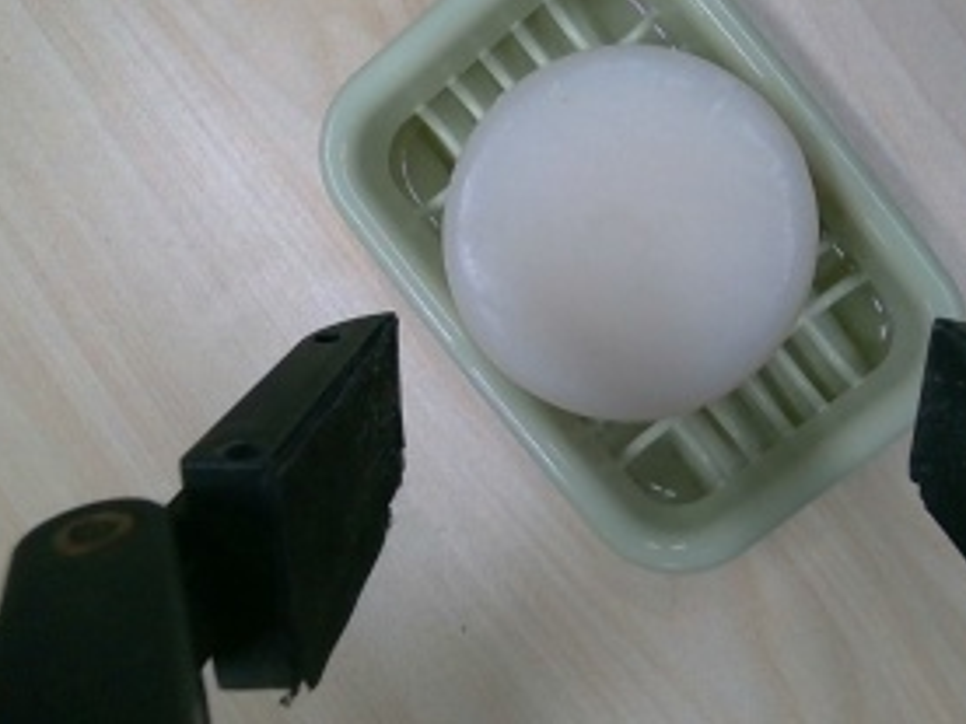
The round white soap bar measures 6.1 centimeters across.
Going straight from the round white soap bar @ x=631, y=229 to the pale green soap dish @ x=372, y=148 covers 5.8 centimeters.
